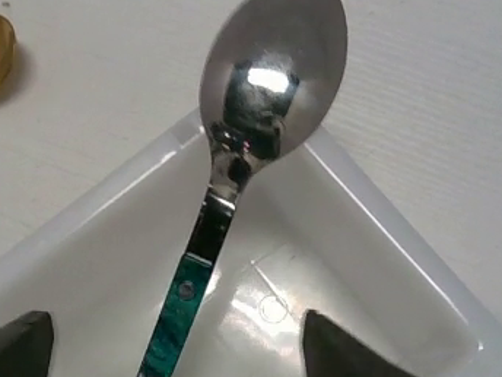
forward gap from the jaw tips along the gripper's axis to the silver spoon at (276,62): 6.8 cm
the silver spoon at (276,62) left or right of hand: right
